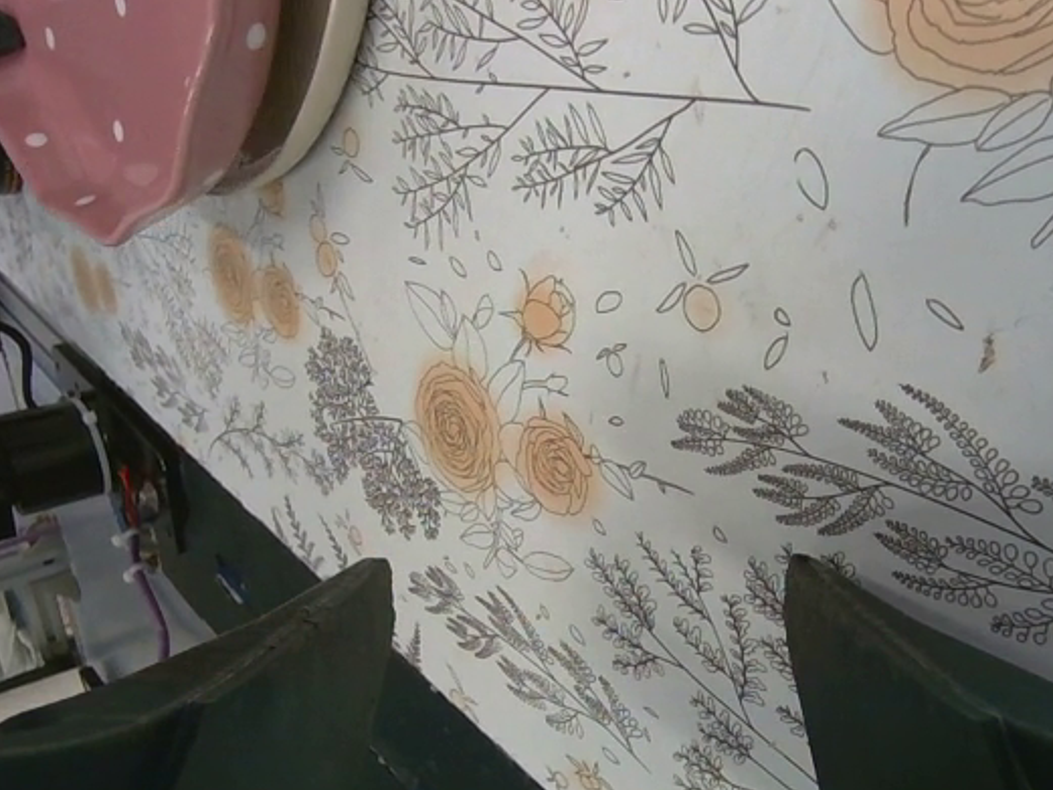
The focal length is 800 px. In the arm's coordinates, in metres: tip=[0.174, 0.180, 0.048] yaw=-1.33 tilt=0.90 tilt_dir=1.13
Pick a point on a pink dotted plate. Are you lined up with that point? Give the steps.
Pink dotted plate: pixel (130, 100)
Going straight down, the gripper lands at: (708, 519)
Error right in the picture: about -0.191 m
Error up in the picture: about 0.093 m
Picture right, in the arm's axes = (cos(yaw), sin(yaw)) = (cos(-1.33), sin(-1.33)) = (0.238, -0.971)
Picture up, in the arm's axes = (-sin(yaw), cos(yaw)) = (0.971, 0.238)
Move = error right * picture right + error up * picture up = -0.191 * (0.238, -0.971) + 0.093 * (0.971, 0.238) = (0.045, 0.208) m
New position = tip + move = (0.174, 0.180) + (0.045, 0.208) = (0.219, 0.388) m
Distance to move = sqrt(0.045^2 + 0.208^2) = 0.213 m
Lined up (within 0.02 m)? 0.213 >= 0.02, so no
